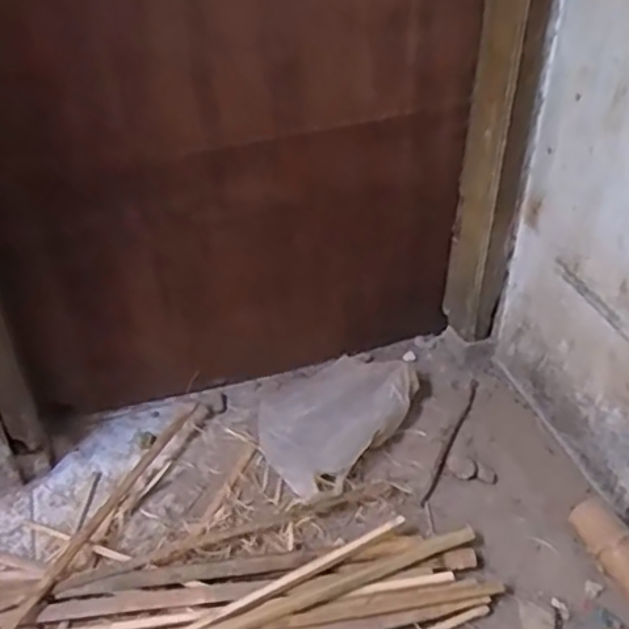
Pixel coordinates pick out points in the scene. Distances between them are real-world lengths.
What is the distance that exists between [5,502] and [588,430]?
1010 mm

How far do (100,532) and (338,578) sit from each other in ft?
1.31

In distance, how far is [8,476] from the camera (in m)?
1.29

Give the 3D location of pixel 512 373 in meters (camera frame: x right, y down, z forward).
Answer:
(0.396, 0.118, 1.502)

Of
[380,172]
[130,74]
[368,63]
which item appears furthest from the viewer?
[380,172]

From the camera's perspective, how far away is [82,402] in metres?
1.39

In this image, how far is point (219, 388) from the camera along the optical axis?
1.47 meters

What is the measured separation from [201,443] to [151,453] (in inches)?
4.43

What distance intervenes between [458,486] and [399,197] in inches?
20.40

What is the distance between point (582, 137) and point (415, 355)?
58.0 centimetres

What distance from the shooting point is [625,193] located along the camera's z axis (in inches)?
41.14

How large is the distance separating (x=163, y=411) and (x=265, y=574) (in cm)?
44.6

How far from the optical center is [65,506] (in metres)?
1.27

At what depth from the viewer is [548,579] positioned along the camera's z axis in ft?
3.74

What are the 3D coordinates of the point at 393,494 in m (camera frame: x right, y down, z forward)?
(0.132, 0.304, 1.261)

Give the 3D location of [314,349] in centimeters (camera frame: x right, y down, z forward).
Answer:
(-0.1, 7.2, 150.6)

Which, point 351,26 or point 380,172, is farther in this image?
point 380,172

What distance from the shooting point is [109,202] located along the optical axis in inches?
45.63

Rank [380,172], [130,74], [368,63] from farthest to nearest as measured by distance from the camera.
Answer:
[380,172], [368,63], [130,74]

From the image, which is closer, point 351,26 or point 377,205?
point 351,26

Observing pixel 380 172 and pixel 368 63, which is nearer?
pixel 368 63

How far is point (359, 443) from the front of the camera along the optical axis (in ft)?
4.16

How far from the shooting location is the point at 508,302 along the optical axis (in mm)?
1424
